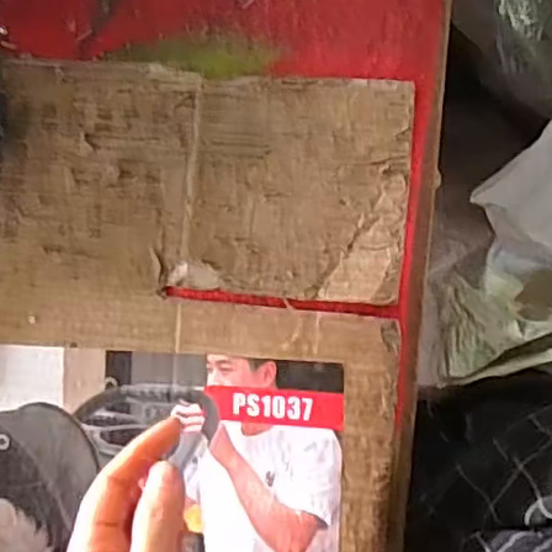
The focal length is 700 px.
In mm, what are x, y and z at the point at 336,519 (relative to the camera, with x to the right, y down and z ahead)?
(38, 148, 455)

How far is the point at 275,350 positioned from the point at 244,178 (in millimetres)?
113

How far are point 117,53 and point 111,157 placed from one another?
72mm

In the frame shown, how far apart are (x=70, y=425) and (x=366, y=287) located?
0.220m

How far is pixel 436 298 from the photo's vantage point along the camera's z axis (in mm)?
807

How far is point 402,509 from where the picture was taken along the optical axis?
468 millimetres

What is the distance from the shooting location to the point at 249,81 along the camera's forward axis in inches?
17.79

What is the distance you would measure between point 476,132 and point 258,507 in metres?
0.594

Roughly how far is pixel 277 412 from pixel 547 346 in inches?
23.57

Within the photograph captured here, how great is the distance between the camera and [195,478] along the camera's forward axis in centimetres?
47.8

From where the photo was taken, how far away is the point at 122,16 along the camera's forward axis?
470mm

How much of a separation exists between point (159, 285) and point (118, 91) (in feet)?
0.435

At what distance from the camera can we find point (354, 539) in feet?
1.490

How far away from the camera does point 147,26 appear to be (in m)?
0.466

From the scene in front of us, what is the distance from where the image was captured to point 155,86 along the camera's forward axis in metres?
0.462

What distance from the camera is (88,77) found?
18.50 inches

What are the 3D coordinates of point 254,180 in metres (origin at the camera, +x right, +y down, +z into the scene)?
(-0.014, -0.063, 0.454)

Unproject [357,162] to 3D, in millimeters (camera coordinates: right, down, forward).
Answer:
(53, -74, 442)
